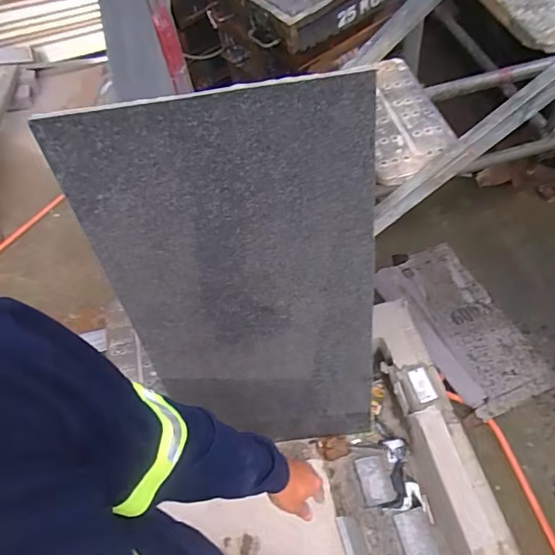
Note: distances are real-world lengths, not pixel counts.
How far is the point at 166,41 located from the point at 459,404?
54.67 inches

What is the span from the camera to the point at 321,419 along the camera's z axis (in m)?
1.62

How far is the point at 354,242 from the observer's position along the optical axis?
1038 millimetres

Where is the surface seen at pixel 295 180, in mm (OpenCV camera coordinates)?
(35, -191, 931)

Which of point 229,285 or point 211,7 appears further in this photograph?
point 211,7

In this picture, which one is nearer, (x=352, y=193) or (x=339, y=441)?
(x=352, y=193)

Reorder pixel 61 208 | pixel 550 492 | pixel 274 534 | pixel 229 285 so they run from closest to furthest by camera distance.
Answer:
pixel 229 285, pixel 274 534, pixel 550 492, pixel 61 208

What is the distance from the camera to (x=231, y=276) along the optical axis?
110.2cm

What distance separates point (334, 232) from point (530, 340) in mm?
1125

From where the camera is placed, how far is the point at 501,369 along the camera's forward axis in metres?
1.67

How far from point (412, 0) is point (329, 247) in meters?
0.64

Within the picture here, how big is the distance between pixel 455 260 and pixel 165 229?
1.37 metres

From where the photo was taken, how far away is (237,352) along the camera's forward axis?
1.32 m

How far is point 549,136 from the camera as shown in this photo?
1.89 metres

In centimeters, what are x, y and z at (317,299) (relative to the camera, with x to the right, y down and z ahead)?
(9.9, 5.3, 116.0)

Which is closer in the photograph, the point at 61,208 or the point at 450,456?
the point at 450,456

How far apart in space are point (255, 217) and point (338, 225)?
0.18 m

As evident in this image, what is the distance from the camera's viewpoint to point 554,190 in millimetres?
2106

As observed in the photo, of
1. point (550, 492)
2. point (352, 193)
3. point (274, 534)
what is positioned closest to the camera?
point (352, 193)

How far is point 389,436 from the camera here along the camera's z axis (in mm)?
1616

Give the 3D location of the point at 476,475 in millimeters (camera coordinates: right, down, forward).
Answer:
(559, 557, 1337)

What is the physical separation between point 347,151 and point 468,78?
90.2cm

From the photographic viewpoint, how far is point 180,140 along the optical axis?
86.3 centimetres
